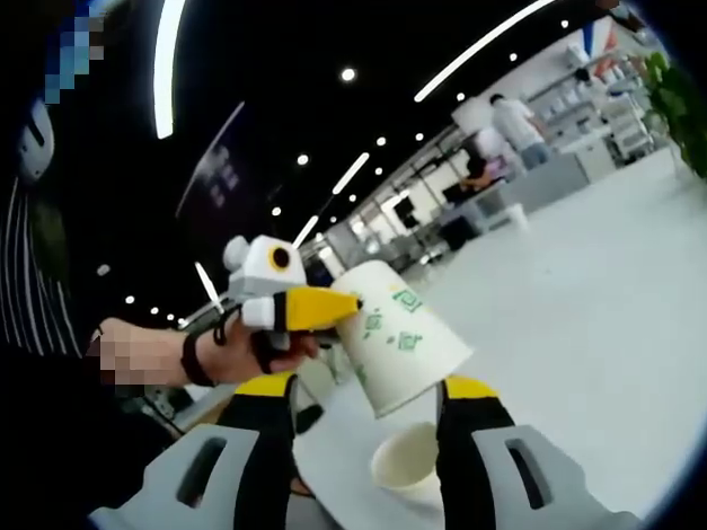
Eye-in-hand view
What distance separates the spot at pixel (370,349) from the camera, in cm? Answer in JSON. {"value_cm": 12.2}
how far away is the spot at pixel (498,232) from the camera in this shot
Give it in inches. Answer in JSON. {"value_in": 37.8}
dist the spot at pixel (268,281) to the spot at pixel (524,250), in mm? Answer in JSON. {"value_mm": 717}
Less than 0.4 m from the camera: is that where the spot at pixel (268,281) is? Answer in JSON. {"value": true}
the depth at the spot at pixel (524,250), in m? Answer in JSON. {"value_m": 0.601}
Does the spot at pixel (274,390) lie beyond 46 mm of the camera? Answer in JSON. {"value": true}
